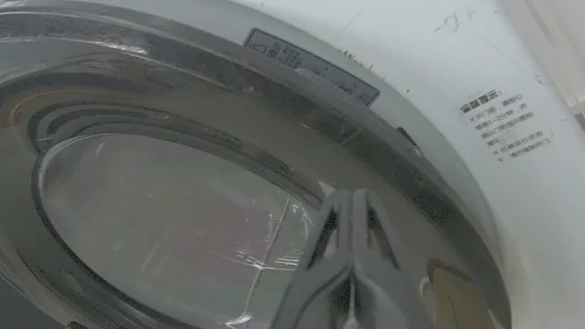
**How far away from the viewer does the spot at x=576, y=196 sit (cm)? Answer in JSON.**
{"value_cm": 22}

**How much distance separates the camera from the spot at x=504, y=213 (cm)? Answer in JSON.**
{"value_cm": 25}

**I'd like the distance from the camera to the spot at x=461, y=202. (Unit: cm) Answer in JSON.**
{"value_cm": 20}

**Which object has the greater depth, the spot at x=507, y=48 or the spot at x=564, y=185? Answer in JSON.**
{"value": "spot at x=564, y=185"}

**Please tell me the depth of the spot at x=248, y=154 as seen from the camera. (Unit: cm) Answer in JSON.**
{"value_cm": 20}

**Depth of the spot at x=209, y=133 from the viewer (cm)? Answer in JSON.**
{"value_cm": 20}

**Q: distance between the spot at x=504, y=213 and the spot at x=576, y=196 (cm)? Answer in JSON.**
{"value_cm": 4}

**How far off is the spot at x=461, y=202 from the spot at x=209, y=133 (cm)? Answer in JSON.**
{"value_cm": 12}

